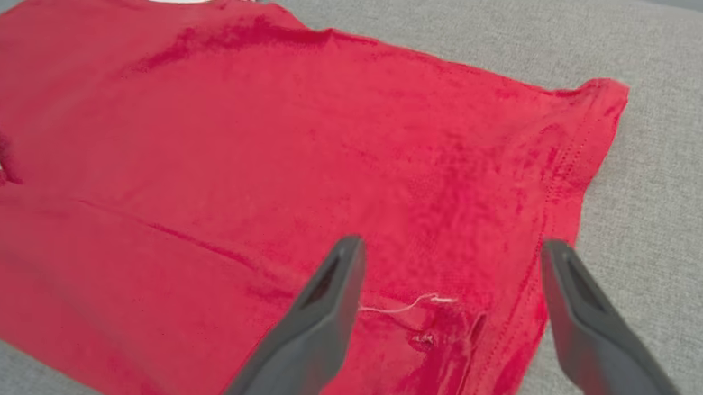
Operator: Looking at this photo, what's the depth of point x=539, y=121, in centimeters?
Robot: 21.7 cm
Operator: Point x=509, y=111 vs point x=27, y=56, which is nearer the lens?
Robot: Point x=509, y=111
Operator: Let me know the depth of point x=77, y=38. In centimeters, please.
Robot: 35.6 cm
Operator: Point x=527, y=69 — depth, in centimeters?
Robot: 26.5 cm
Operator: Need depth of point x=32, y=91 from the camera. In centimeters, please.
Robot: 33.2 cm
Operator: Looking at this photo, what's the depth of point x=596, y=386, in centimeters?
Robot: 6.6 cm
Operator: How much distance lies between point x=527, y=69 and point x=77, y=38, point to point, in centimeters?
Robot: 32.0 cm
